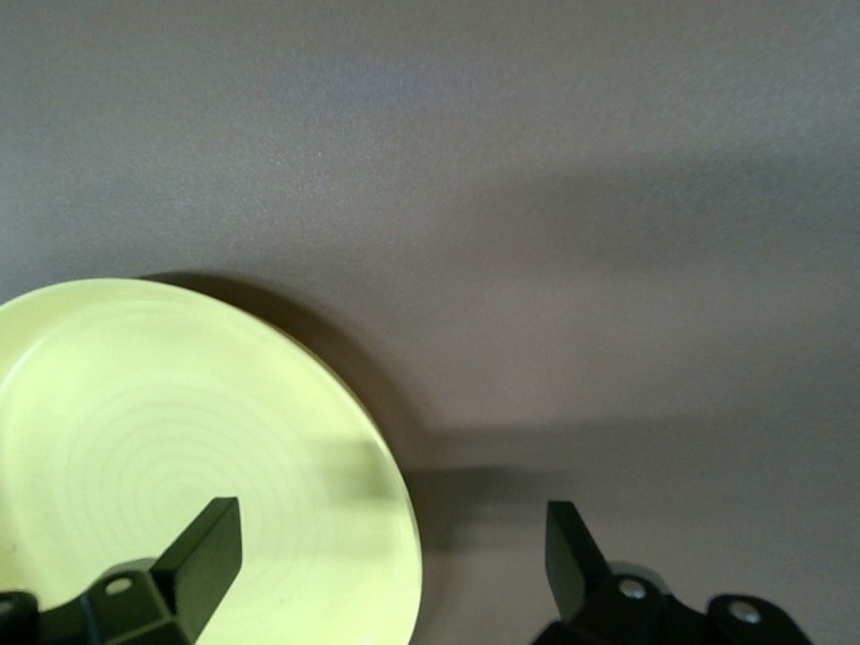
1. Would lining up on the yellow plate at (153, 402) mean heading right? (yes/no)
no
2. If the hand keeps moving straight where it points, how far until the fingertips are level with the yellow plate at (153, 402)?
1.9 centimeters
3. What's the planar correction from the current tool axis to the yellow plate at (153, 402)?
left: 8.5 centimeters and up: 3.1 centimeters
